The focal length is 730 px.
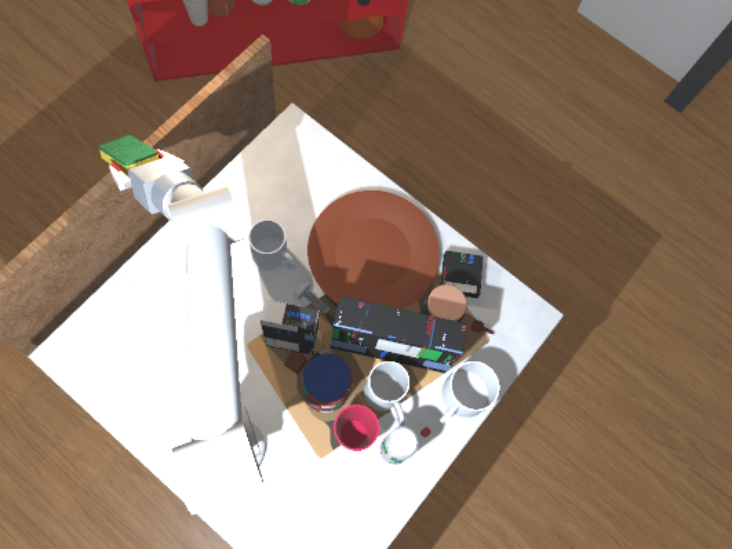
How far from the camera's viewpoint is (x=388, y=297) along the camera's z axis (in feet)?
4.675

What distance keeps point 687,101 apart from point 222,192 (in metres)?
1.983

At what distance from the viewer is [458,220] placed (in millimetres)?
2338

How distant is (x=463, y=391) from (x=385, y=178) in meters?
0.464

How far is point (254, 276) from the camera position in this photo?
1429 mm

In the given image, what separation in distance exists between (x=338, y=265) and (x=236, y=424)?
0.596 metres

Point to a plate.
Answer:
[374,248]

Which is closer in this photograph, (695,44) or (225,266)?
(225,266)

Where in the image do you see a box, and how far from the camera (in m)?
(462, 272), 1.435 m

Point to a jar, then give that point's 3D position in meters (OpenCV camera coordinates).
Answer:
[445,302], at (0.146, 0.052, 1.336)

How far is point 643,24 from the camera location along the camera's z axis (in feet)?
8.148

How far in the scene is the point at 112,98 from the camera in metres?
2.383

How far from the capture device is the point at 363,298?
1.420 metres

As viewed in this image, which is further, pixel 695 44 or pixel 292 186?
pixel 695 44

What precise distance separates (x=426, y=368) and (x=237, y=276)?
1.336 feet

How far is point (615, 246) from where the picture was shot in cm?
235.1

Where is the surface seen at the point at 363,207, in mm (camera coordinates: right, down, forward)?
(-6, -136, 1482)

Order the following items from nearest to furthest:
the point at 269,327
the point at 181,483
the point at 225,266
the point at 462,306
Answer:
the point at 181,483, the point at 225,266, the point at 269,327, the point at 462,306

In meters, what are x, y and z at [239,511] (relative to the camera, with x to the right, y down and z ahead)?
(-0.223, 0.415, 1.290)

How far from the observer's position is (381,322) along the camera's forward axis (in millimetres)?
1244
